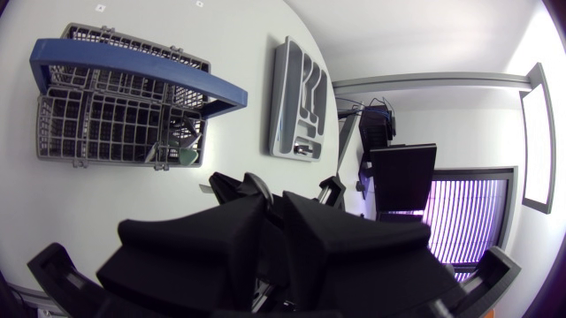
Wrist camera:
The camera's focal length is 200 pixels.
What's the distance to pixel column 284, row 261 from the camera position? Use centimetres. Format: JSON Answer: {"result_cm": 11.4}
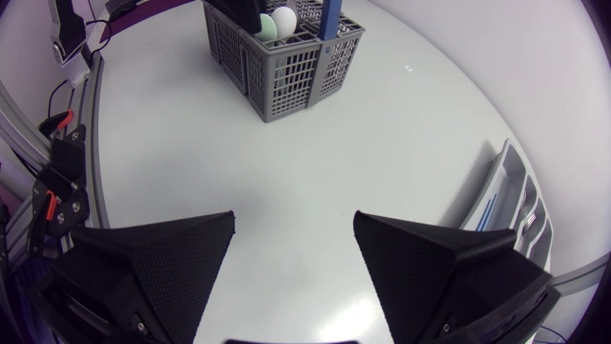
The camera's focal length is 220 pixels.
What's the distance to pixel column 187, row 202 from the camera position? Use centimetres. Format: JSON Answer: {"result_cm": 22.9}
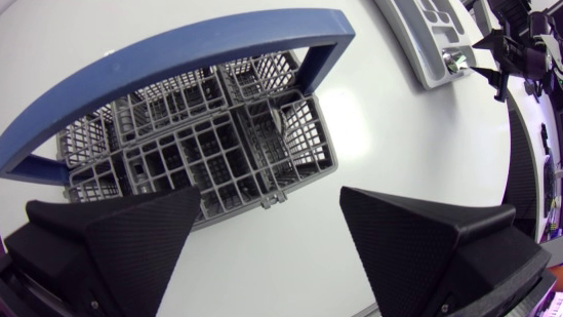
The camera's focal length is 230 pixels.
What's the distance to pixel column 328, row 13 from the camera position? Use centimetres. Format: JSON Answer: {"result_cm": 9.0}
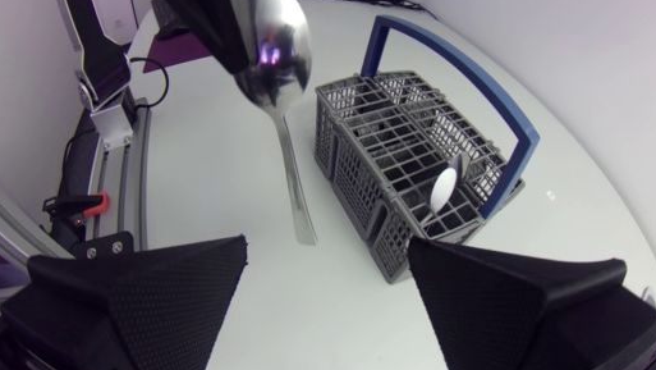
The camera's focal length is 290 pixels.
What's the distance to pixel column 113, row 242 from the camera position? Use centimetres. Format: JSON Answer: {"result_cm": 25.8}
